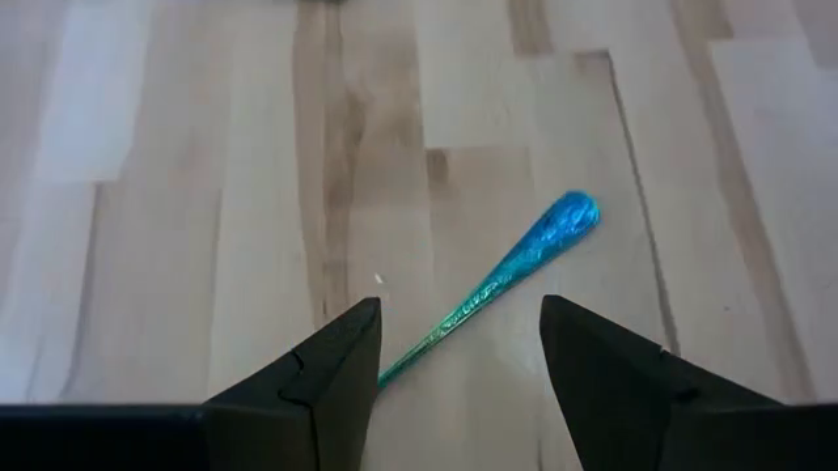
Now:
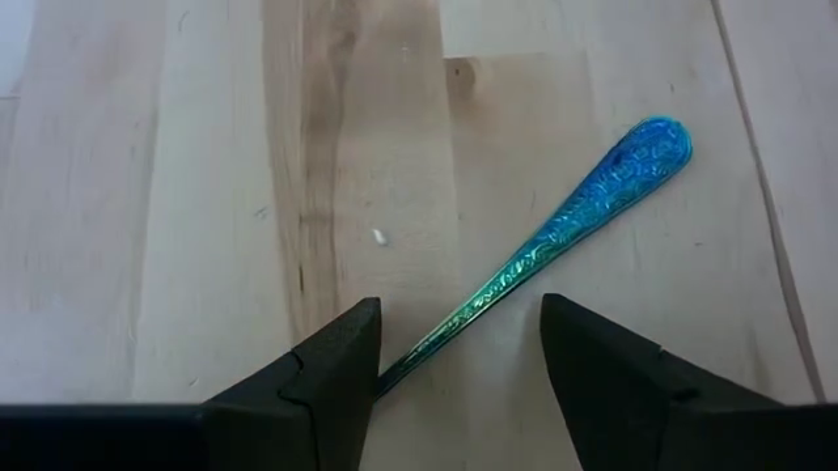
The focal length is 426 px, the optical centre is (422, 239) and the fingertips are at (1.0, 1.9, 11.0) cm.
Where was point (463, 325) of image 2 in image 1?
[436, 341]
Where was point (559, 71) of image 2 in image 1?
[508, 159]
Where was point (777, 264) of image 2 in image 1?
[659, 299]
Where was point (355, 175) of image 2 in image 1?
[362, 235]
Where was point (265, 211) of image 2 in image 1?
[299, 260]
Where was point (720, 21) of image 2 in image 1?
[626, 127]
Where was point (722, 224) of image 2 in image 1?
[620, 269]
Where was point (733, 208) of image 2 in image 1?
[629, 258]
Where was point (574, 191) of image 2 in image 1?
[516, 244]
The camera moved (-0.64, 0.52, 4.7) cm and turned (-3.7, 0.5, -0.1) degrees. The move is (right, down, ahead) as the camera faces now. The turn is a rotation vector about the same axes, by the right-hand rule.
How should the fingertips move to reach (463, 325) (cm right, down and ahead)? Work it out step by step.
In image 1: (436, 341)
Lens distortion: small
Corrected for the turn = (436, 341) rotated by (3.7, -0.5, 0.1) degrees = (432, 312)
Disparity in x = 432 - 463 = -31 px
Pixels from centre = 432 - 422 = 10 px
Depth = (focal length * move right - pixels from centre * move ahead) / disparity = (426 * (-0.64) - 10 * 4.7) / (-31) = (-272.64 - 47) / (-31) = -319.64 / (-31) = 10.3 cm
Right of the camera = (x - centre x) * depth / focal length = (463 - 422) * 10.3 / 426 = 1.0 cm
Down from the camera = (y - centre y) * depth / focal length = (325 - 239) * 10.3 / 426 = 2.1 cm
From the fingertips = (right, down, depth) - fingertips = (1.0, 2.1, 10.3) - (1.0, 1.9, 11.0) = (0.0, 0.2, -0.7) cm
Would closing now pinch that exact spot? yes
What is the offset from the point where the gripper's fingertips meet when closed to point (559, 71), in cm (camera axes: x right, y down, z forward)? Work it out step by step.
In image 1: (508, 159)
Lens distortion: small
Corrected for the turn = (508, 159) rotated by (3.7, -0.5, 0.1) degrees = (506, 130)
Disparity in y = 130 - 71 = 59 px
Pixels from centre = 130 - 239 = -109 px
Depth = (focal length * move down - pixels from centre * move ahead) / disparity = (426 * 0.52 - (-109) * 4.7) / 59 = (221.52 - (-512.3)) / 59 = 733.82 / 59 = 12.4 cm
Right of the camera = (x - centre x) * depth / focal length = (559 - 422) * 12.4 / 426 = 4.0 cm
Down from the camera = (y - centre y) * depth / focal length = (71 - 239) * 12.4 / 426 = -4.9 cm
From the fingertips = (right, down, depth) - fingertips = (4.0, -4.9, 12.4) - (1.0, 1.9, 11.0) = (3.0, -6.8, 1.4) cm
Would closing now pinch that exact spot? no
